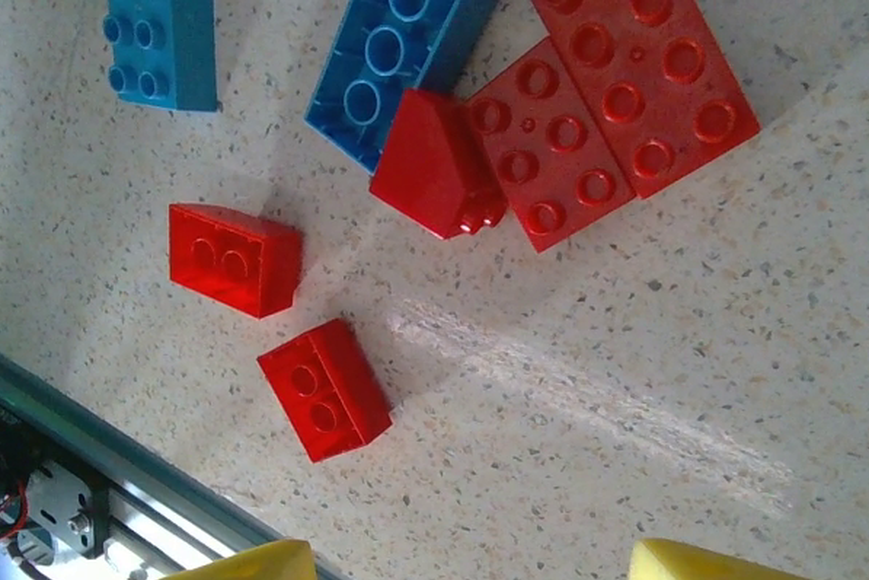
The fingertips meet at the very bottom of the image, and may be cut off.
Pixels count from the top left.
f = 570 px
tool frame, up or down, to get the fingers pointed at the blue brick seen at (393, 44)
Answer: up
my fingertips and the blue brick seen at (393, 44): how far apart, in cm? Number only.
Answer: 14.8
